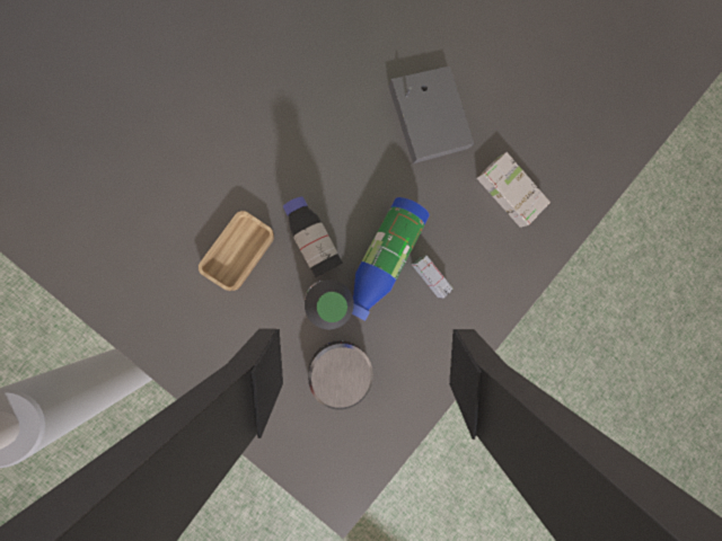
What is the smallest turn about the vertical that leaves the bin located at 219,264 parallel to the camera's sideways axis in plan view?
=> around 56°
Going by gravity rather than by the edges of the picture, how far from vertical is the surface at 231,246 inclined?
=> around 90°
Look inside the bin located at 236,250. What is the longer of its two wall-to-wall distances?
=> around 90 millimeters
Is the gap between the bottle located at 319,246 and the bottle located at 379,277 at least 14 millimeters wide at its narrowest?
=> yes
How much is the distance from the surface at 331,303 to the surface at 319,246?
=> around 118 millimeters
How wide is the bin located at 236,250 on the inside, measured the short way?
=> around 47 millimeters
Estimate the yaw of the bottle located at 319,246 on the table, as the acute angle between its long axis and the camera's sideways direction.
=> around 62°
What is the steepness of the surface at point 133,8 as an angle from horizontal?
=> around 0°
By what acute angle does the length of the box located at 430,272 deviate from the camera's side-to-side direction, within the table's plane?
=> around 50°
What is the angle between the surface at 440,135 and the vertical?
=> around 90°
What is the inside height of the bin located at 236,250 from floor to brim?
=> around 17 millimeters
